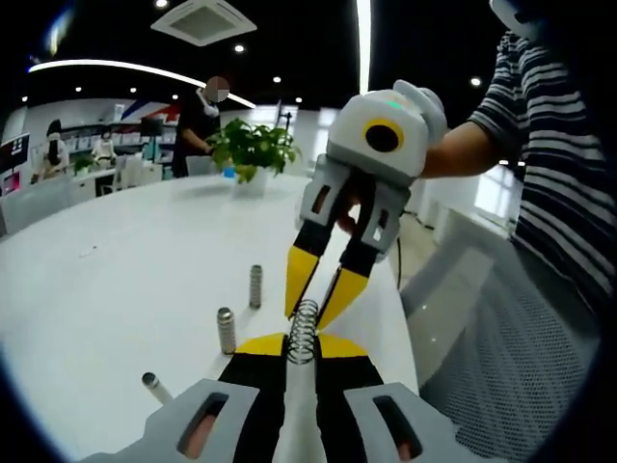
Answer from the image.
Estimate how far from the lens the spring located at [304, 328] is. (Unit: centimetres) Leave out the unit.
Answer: 11.8
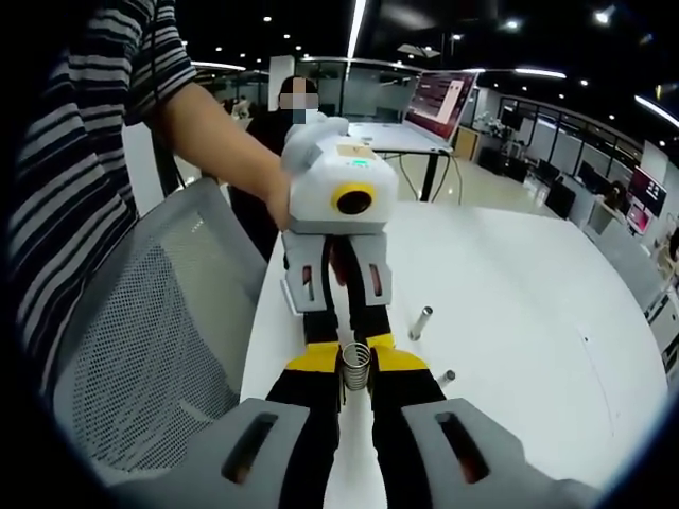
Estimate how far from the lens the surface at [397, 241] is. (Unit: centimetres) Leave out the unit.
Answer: 43.3
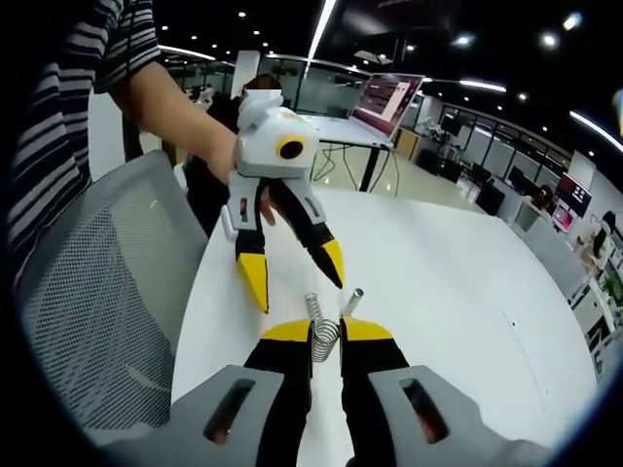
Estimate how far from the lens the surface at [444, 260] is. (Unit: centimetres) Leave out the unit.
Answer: 40.0
